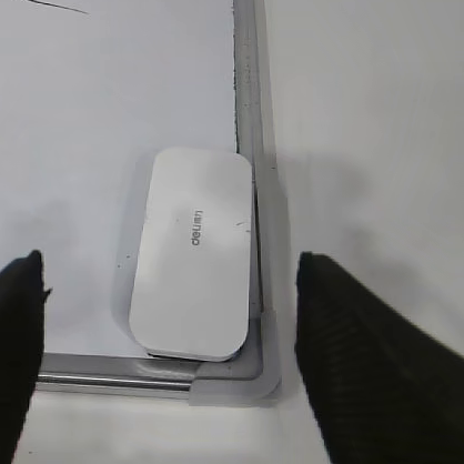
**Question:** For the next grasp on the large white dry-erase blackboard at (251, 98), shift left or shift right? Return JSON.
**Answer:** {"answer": "right"}

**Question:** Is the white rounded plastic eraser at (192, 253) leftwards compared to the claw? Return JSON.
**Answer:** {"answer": false}

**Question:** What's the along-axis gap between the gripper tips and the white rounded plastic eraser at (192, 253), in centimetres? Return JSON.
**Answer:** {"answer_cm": 15.3}

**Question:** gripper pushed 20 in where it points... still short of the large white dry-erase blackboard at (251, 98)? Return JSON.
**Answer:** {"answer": false}

